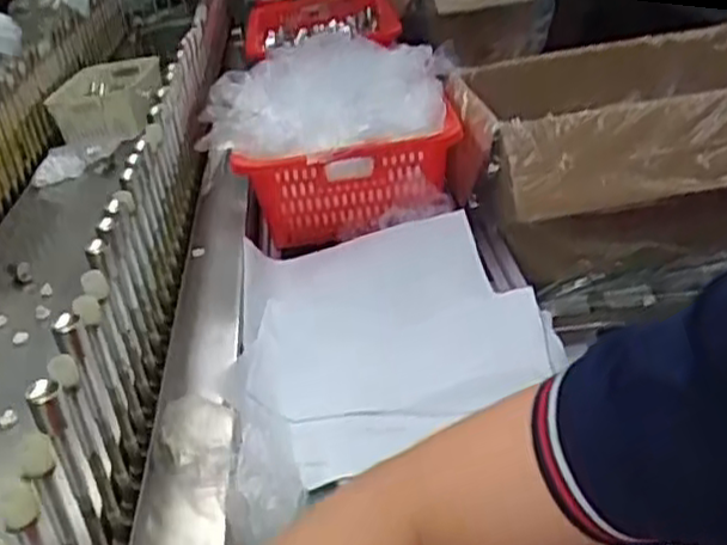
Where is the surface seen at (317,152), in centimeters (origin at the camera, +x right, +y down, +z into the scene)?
(-7.0, -18.2, 127.4)

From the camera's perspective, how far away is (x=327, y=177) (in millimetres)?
1300

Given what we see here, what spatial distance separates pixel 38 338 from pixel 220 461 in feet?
1.438

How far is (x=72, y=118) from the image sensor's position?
1853 mm

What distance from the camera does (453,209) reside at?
132.4 cm

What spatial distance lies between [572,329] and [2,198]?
3.416 feet

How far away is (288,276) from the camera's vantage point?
124.1cm

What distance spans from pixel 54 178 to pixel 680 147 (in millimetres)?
1194

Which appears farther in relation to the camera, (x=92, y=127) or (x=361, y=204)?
(x=92, y=127)

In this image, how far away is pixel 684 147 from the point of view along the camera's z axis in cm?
125.6

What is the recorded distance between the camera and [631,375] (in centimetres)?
31.8

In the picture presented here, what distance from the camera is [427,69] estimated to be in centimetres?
144.8

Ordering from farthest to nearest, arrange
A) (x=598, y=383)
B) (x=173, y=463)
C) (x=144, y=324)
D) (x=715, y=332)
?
1. (x=144, y=324)
2. (x=173, y=463)
3. (x=598, y=383)
4. (x=715, y=332)

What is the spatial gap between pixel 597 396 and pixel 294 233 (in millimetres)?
1112

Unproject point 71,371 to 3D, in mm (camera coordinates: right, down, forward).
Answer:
(-244, 82, 693)

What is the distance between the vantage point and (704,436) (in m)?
0.288

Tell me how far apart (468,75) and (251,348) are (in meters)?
0.710

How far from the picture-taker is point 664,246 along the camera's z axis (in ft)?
4.414

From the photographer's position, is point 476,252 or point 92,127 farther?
point 92,127

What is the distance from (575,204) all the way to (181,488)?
0.744 m

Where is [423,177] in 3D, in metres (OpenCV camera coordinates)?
(0.092, -0.145, 1.295)

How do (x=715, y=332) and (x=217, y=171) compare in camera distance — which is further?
(x=217, y=171)

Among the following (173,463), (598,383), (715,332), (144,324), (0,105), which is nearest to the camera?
(715,332)
